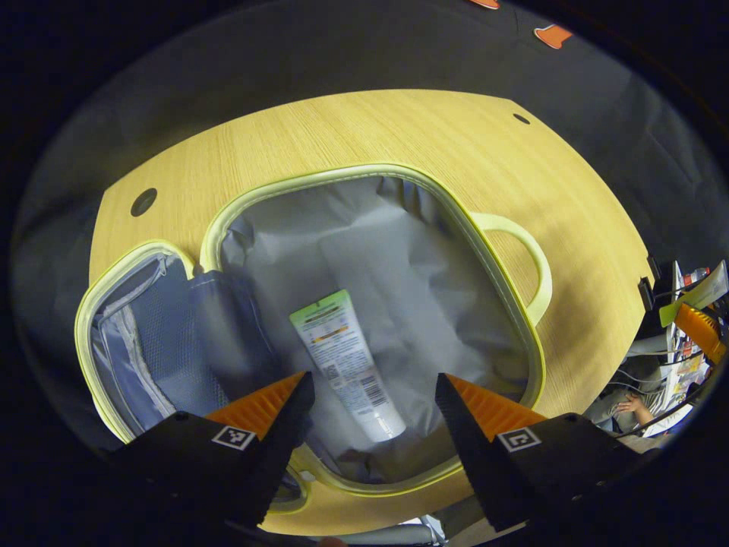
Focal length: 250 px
Q: which is nearer, pixel <454, 279> or pixel <449, 156>
Reply in plain English.
A: Pixel <454, 279>, I think.
Q: The pale-green open suitcase at <407, 273> and pixel <462, 172>: which of them is farther from the lens? Reply in plain English.
A: Pixel <462, 172> lies farther out.
Q: Distance from camera: which is greater, pixel <207, 371> or pixel <320, 300>? Reply in plain English.
A: Looks like pixel <320, 300>.
